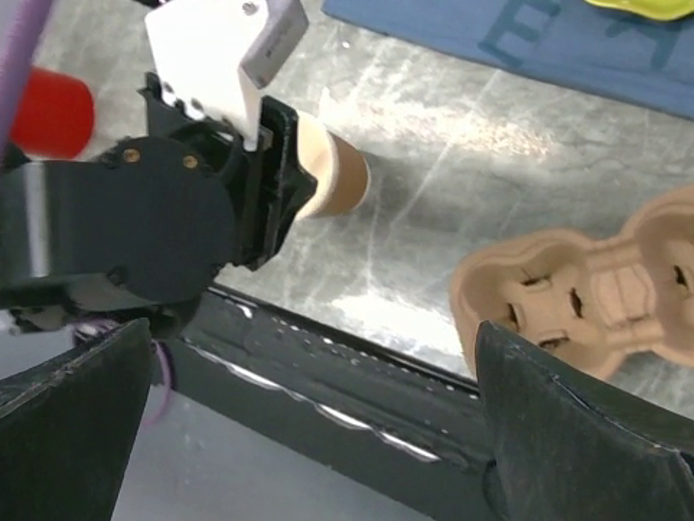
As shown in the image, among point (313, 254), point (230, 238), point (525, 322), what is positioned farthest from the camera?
point (313, 254)

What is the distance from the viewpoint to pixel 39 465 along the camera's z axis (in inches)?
3.65

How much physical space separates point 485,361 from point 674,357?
9.63 inches

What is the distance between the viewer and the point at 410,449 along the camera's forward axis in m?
0.49

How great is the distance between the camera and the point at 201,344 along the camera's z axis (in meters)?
0.60

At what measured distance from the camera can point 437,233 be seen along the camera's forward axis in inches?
18.89

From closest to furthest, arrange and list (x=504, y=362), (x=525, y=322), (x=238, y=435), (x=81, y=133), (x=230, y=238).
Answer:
1. (x=504, y=362)
2. (x=230, y=238)
3. (x=525, y=322)
4. (x=238, y=435)
5. (x=81, y=133)

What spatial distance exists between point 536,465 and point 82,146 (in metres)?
0.71

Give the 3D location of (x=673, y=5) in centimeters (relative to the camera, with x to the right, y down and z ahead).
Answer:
(22.0, -17.2, 38.6)

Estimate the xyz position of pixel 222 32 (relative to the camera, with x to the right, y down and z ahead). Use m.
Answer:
(-0.051, -0.093, 0.230)

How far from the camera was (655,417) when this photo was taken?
0.09 m

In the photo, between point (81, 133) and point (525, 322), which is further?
point (81, 133)

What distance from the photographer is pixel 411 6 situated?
1.580 ft

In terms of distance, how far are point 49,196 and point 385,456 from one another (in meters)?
0.41

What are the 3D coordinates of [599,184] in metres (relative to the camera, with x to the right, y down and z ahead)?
(0.186, -0.056, 0.421)

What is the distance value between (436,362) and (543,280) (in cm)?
12.2

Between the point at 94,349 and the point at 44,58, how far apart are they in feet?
2.52

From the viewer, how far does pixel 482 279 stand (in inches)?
15.73

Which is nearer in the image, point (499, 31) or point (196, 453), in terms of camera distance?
point (499, 31)

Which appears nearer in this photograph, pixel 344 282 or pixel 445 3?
pixel 445 3

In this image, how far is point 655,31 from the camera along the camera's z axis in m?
0.40

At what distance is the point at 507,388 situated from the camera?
12.4cm

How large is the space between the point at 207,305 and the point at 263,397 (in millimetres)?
117
